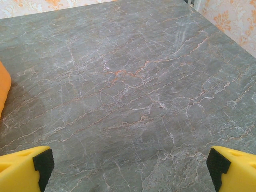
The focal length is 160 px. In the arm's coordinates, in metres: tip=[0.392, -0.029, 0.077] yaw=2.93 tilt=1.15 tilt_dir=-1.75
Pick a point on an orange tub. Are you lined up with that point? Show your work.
Orange tub: pixel (3, 88)
Going straight down, the gripper lands at: (135, 177)
Error right in the image ≈ -0.166 m
Error up in the image ≈ 0.100 m
Image right, in the arm's axes = (cos(yaw), sin(yaw)) = (cos(2.93), sin(2.93)) = (-0.978, 0.210)
Image up, in the arm's axes = (-sin(yaw), cos(yaw)) = (-0.210, -0.978)
Move = error right * image right + error up * image up = -0.166 * (-0.978, 0.210) + 0.100 * (-0.210, -0.978) = (0.141, -0.133) m
Target = tip + move = (0.392, -0.029) + (0.141, -0.133) = (0.533, -0.162) m
Length of the move = sqrt(0.141^2 + (-0.133)^2) = 0.194 m
Lined up (within 0.02 m)? 0.194 >= 0.02, so no
